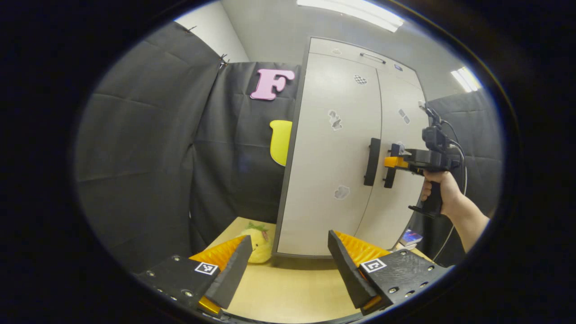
Checking: how far is the point at (x=276, y=250) from my camera right now?
Roughly 0.457 meters.
Compute the depth of the point at (x=189, y=201) in camera coordinates.
Roughly 0.801 meters.
How far is the point at (x=373, y=137) from the point at (x=276, y=250)?
Roughly 0.569 meters.
the point at (x=373, y=137) further from lens than the point at (x=211, y=78)
Write 1 for yes and 0 for no.
0
